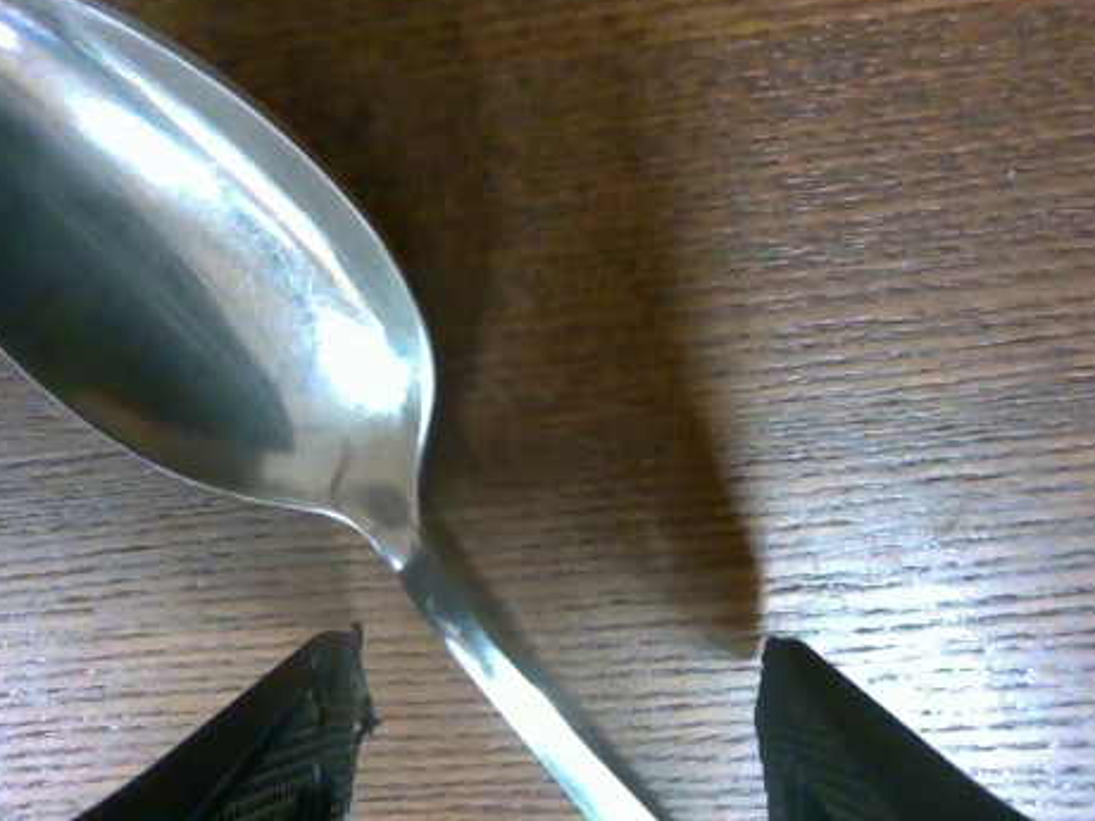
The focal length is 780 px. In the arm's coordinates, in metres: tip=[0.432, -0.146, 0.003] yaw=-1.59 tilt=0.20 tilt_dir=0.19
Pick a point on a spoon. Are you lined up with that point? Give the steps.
Spoon: pixel (148, 248)
Going straight down, the gripper lands at: (554, 632)
Error right in the picture ~ -0.041 m
Error up in the picture ~ 0.051 m
Picture right, in the arm's axes = (cos(yaw), sin(yaw)) = (cos(-1.59), sin(-1.59)) = (-0.019, -1.000)
Picture up, in the arm's axes = (-sin(yaw), cos(yaw)) = (1.000, -0.019)
Move = error right * picture right + error up * picture up = -0.041 * (-0.019, -1.000) + 0.051 * (1.000, -0.019) = (0.052, 0.040) m
Goal = tip + move = (0.432, -0.146) + (0.052, 0.040) = (0.484, -0.106) m
Length of the move = sqrt(0.052**2 + 0.040**2) = 0.066 m
Lined up (within 0.02 m)? 0.066 >= 0.02, so no
